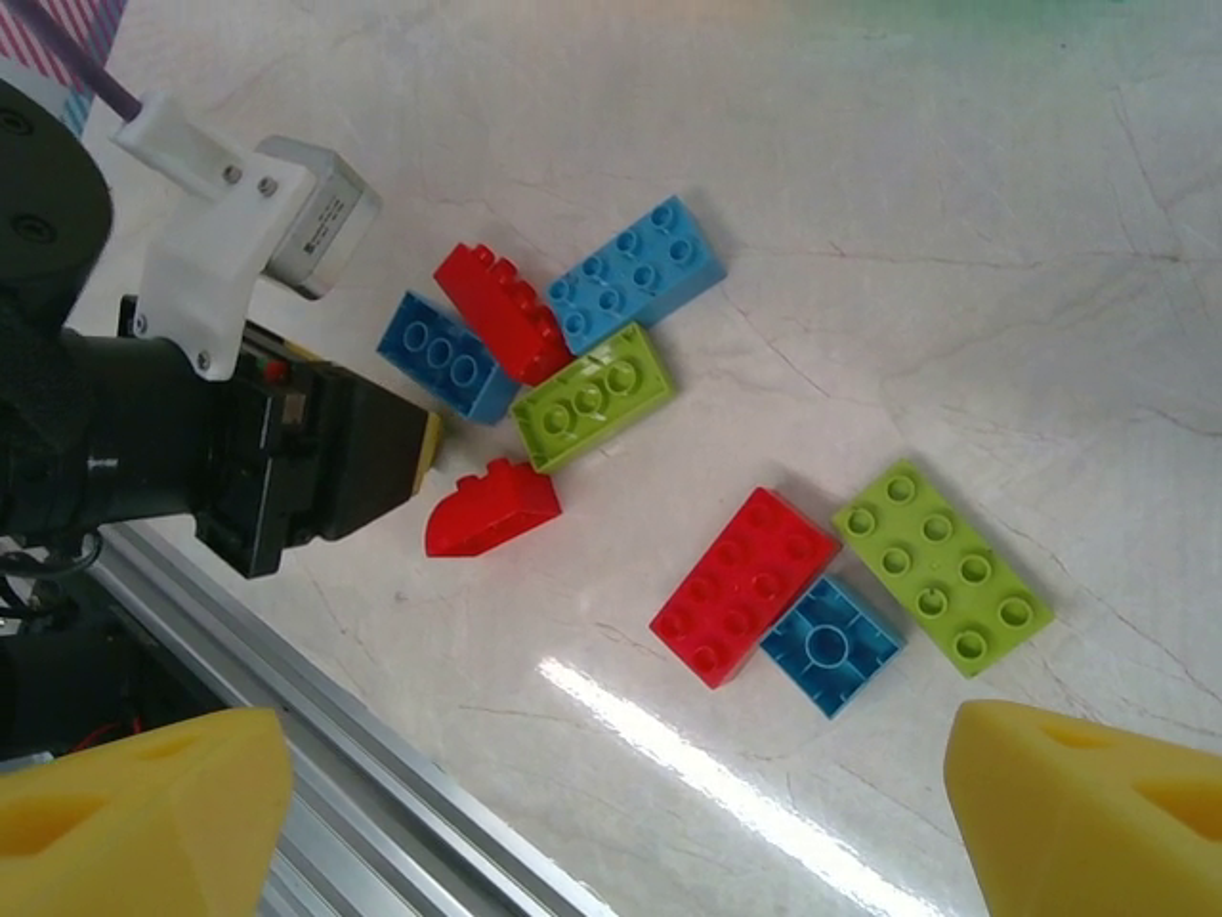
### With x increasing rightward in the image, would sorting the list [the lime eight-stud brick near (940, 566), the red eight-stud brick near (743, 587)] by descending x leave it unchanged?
yes

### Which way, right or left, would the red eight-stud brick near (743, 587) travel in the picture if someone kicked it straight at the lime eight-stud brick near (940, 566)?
right

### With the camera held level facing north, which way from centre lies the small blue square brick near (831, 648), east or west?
east

